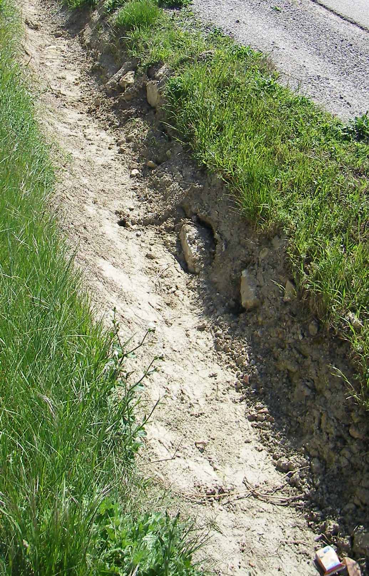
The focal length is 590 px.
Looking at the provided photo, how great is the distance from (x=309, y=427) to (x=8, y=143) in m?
2.98

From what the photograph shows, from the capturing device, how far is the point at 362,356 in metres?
3.22

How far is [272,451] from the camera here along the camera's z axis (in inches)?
137

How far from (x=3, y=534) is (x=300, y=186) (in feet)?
9.78

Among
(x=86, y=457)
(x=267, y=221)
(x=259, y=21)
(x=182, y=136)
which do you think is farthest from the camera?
(x=259, y=21)

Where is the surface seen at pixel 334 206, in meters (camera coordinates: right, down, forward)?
(1.01, -0.55, 3.92)

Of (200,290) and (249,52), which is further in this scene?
(249,52)

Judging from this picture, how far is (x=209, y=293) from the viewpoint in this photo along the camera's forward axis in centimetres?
432

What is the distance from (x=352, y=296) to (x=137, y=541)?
6.31 ft

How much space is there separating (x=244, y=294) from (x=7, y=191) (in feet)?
5.61

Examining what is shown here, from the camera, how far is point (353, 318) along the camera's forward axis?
338 centimetres

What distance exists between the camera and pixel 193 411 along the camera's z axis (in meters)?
3.65

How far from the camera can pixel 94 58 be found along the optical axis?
6.79 m

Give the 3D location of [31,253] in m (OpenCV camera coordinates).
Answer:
(-0.86, -0.19, 3.29)

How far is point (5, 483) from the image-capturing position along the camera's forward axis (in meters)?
2.14

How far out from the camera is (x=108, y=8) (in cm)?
683

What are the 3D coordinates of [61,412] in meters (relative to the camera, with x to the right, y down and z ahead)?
(-0.51, 0.52, 2.44)

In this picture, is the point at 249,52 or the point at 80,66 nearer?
the point at 249,52

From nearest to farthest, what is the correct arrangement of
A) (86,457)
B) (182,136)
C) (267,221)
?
1. (86,457)
2. (267,221)
3. (182,136)

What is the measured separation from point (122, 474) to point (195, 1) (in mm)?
6125

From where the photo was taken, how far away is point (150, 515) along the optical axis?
2441 millimetres

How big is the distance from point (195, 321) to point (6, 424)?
6.44 feet
